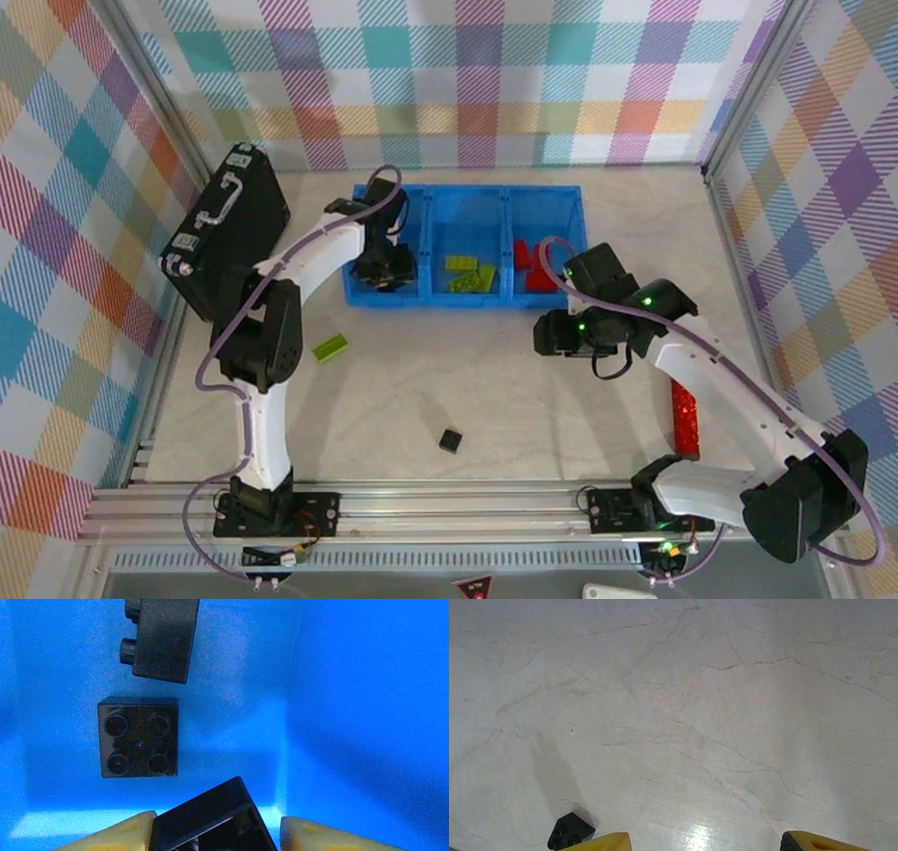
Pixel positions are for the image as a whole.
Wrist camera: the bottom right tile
**Question:** Are my finger tips less than 55 cm off from the cube near 571,831? Return a boolean.
**Answer:** true

